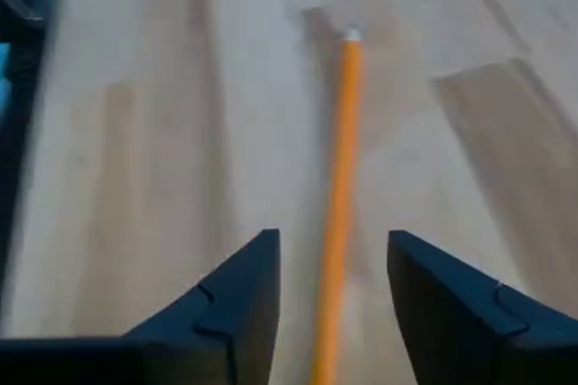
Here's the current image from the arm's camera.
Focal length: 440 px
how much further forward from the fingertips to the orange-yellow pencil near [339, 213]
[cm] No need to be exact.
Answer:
4 cm more.
